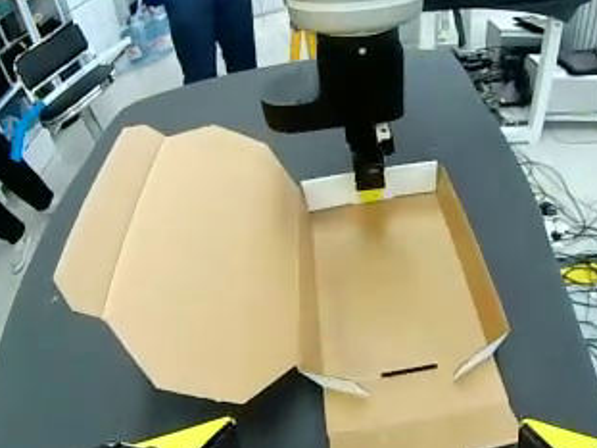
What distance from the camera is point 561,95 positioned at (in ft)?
4.81

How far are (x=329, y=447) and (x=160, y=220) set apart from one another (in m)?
0.21

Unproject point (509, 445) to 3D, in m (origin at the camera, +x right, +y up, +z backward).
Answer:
(0.148, -0.158, -0.231)

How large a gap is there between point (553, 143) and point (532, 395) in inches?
66.75

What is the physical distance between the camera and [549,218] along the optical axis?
1.24m

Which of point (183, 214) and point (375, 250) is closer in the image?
point (183, 214)

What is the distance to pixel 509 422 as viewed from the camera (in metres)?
0.24

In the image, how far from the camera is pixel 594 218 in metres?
1.24

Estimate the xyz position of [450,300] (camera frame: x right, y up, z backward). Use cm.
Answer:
(12.9, -6.5, -32.6)

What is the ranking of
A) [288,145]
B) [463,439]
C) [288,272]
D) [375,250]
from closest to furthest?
[463,439], [288,272], [375,250], [288,145]

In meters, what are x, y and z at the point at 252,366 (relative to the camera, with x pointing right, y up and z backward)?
(-0.034, -0.095, -0.264)

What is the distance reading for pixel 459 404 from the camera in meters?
0.26

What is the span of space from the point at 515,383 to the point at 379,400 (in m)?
0.11

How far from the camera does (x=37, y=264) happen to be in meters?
0.52

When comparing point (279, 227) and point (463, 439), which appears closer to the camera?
point (463, 439)

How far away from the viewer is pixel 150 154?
336 millimetres

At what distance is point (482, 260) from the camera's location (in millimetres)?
315

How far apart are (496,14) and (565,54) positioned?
0.67m

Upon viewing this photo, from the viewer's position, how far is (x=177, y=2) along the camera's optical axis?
1420 mm

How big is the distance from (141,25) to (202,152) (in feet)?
12.19

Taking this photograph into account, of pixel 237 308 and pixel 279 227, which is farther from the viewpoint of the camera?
pixel 279 227

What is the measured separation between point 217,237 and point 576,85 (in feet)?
5.88

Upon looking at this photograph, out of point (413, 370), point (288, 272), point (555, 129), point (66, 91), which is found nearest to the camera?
point (413, 370)
